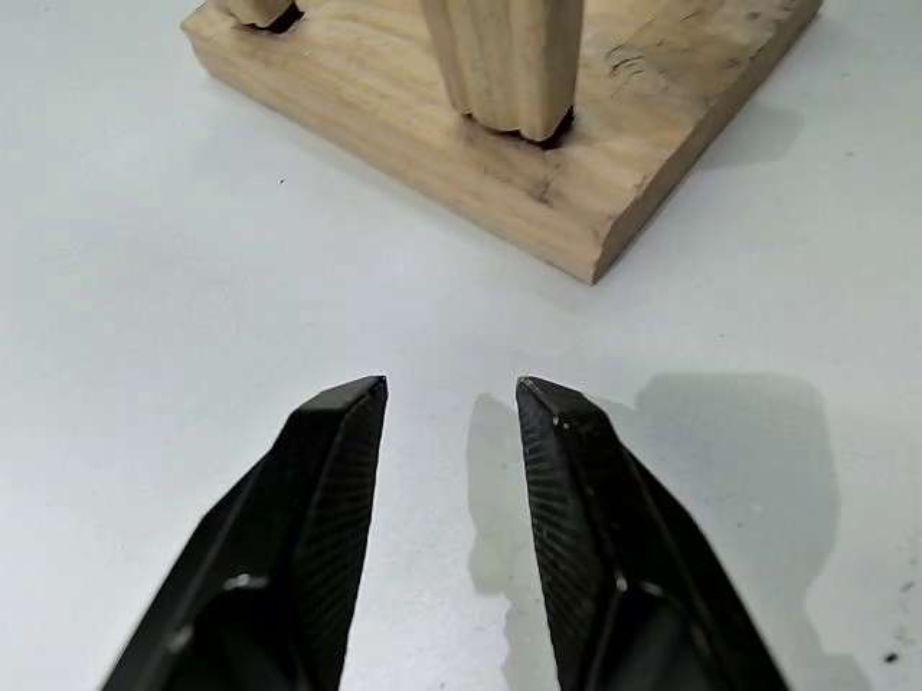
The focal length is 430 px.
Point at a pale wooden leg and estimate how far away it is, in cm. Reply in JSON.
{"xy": [507, 53], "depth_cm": 10.8}
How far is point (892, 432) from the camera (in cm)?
11.2
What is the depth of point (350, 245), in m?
0.168
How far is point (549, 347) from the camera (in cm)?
13.7
